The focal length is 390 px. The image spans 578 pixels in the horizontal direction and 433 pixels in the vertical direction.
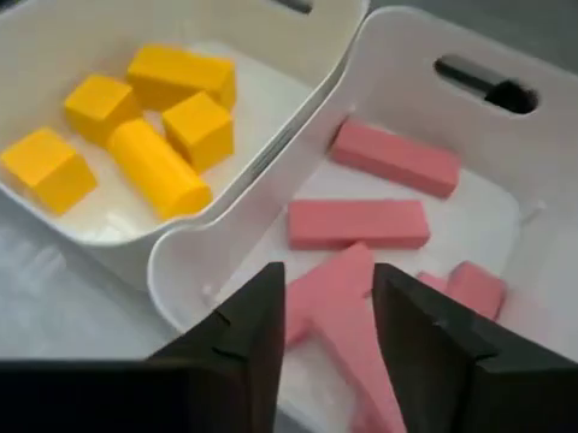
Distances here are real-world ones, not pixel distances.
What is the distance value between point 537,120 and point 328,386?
175 millimetres

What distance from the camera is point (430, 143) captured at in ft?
0.831

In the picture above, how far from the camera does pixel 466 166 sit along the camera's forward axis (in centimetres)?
25.2

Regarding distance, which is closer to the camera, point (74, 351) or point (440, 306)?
point (440, 306)

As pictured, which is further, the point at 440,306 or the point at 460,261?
the point at 460,261

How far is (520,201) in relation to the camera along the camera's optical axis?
241mm

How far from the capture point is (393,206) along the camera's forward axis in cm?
22.0

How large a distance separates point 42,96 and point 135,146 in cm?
6.1

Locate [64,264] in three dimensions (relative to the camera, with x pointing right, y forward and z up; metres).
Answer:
(-0.126, 0.217, -0.027)

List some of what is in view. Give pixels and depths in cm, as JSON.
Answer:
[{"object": "pink bar", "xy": [336, 315], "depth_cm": 18.7}]

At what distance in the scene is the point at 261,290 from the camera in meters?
0.086

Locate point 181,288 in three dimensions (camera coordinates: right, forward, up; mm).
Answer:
(-42, 153, -28)

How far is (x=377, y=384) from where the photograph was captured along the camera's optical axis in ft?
0.565

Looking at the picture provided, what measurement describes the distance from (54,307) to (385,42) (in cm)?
22.6

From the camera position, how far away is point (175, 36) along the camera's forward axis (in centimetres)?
28.2

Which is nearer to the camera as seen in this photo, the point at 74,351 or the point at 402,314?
the point at 402,314

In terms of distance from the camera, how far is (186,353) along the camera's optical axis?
6.1 cm

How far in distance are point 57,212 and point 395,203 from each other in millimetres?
190
